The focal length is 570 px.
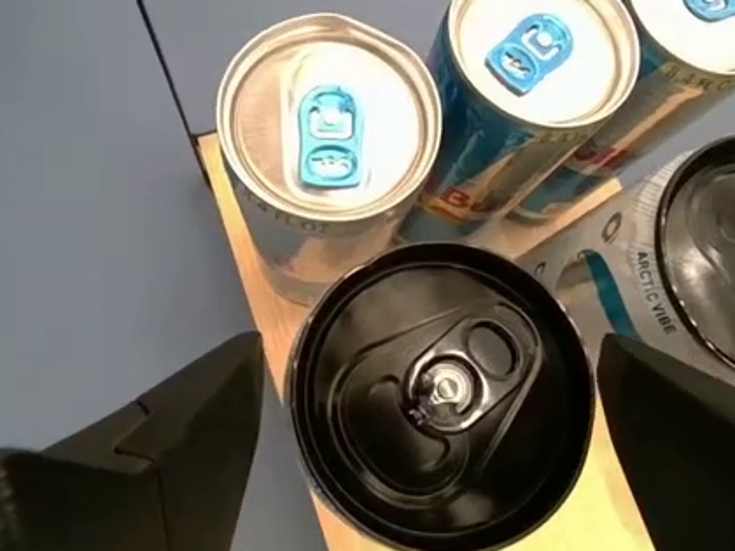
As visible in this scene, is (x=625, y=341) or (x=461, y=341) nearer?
(x=625, y=341)

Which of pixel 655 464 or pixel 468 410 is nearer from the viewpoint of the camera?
pixel 655 464

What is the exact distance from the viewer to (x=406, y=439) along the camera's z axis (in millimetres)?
118

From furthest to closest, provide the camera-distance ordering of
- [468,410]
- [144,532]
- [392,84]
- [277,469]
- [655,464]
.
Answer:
[277,469] → [392,84] → [468,410] → [655,464] → [144,532]

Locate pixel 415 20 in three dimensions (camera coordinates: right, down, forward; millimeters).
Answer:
(30, -159, 349)

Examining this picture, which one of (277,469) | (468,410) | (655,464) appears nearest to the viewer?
(655,464)

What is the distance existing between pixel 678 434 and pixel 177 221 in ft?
0.90

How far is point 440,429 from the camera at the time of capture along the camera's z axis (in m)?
0.12

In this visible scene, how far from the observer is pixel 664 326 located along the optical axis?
12.7 centimetres

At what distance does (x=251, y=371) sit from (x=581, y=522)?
8.31 inches

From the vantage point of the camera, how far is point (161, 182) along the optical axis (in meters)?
0.31

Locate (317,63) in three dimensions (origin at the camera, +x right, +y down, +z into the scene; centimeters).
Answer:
(-1.2, -5.2, 13.9)

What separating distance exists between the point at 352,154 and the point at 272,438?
192 millimetres

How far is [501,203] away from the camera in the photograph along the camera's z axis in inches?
7.63

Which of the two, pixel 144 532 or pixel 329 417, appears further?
pixel 329 417

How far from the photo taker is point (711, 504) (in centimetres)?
7.4

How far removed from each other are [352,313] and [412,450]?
0.03 m

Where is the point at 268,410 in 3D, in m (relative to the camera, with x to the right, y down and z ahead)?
(-0.049, 0.068, 0.289)

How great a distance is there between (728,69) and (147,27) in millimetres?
296

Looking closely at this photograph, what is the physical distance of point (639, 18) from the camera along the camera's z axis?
15.4 centimetres

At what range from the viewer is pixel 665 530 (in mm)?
84

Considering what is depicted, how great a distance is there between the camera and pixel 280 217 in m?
0.13

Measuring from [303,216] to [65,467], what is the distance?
87mm
